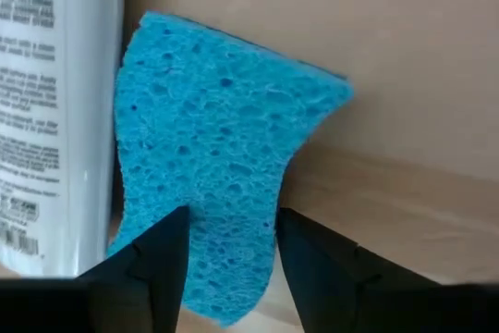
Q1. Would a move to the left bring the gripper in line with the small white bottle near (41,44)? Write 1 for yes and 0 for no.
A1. 1

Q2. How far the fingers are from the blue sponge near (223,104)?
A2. Around 1.7 inches, I'd say.

